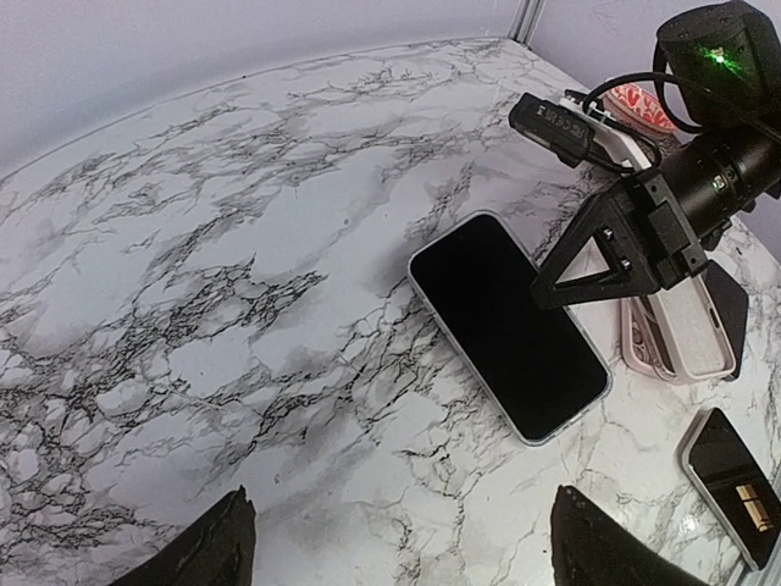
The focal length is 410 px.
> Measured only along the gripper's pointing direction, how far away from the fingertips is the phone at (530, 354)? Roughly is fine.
approximately 15 centimeters
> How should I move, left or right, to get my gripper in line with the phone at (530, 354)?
right
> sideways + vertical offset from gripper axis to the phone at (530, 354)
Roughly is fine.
8 centimeters to the right / 5 centimeters down
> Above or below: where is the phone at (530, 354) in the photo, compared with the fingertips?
above
